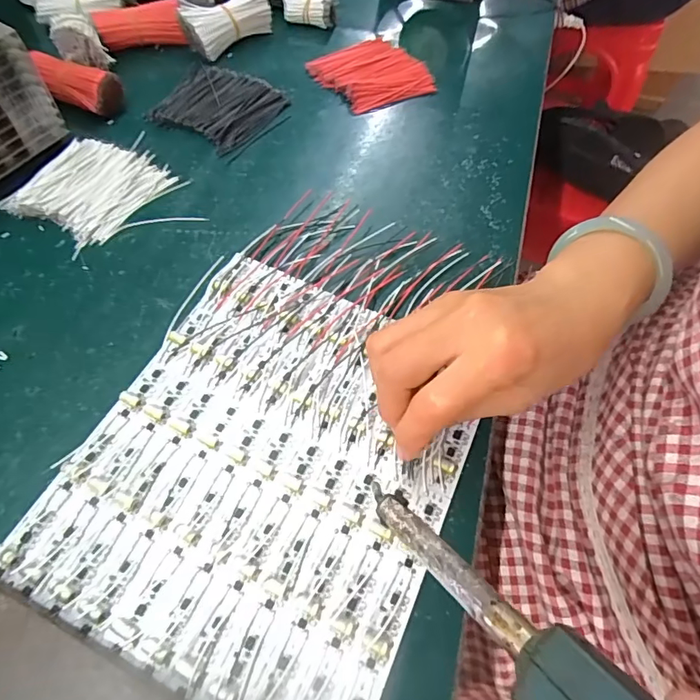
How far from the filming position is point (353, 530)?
25.3cm

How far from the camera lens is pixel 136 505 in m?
0.25

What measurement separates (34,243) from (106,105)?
0.15 meters

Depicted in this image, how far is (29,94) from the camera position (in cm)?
35.6

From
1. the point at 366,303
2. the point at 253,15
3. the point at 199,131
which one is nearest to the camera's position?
the point at 366,303

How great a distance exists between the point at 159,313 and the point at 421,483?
0.20 m

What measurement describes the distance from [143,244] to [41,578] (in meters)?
0.22

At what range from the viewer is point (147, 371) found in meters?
0.29

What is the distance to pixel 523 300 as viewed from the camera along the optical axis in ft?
0.77

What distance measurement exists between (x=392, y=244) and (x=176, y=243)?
159 millimetres

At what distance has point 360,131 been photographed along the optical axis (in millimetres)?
414

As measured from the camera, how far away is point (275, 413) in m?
0.28

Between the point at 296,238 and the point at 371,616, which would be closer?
the point at 371,616

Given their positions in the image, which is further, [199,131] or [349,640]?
[199,131]

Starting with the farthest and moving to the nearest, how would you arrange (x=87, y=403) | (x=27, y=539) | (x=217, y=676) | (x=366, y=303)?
(x=366, y=303) → (x=87, y=403) → (x=27, y=539) → (x=217, y=676)

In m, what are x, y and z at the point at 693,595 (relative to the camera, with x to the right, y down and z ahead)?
(0.173, 0.123, 0.245)

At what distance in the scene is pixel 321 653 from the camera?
0.23 m

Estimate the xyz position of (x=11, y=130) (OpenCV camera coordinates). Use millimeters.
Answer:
(-257, -167, 356)

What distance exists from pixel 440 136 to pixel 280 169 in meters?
0.14

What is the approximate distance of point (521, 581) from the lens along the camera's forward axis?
31.8 cm

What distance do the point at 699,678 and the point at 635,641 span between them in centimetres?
3.2

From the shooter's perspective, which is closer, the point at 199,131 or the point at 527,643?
the point at 527,643

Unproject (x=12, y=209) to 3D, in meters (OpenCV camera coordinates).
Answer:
(-0.253, -0.106, 0.355)
